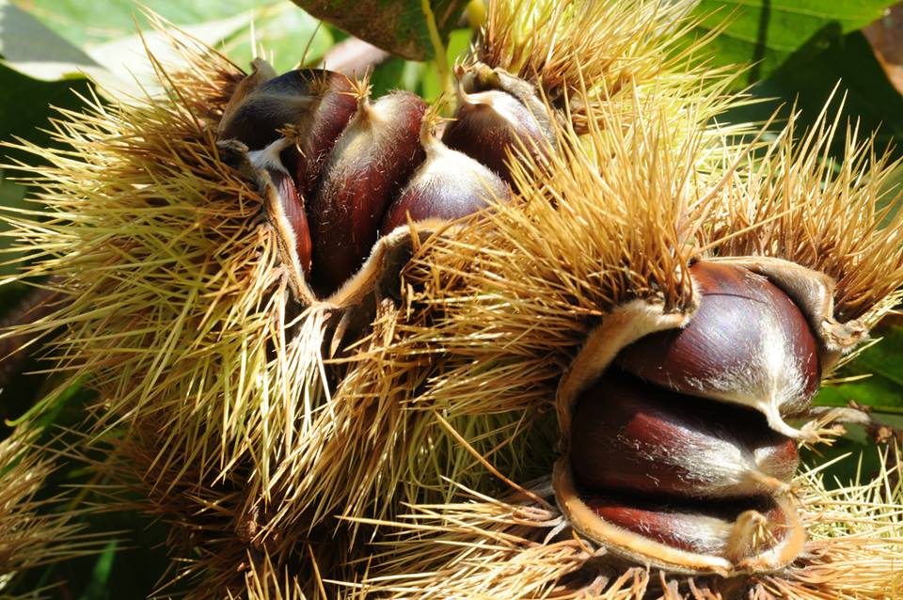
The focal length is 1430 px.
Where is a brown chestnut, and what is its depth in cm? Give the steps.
Pixel: (673, 444)
Edge pixels: (572, 425), (796, 465)
Size in the image = √((796 - 572)² + (465 - 425)²) = 228 px
True size ≈ 2.7 cm
Depth = focal length · true size / size in the image = 1430 · 2.7 / 228 = 16.9 cm
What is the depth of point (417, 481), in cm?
18.2
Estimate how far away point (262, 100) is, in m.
0.194
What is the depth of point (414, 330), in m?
0.178
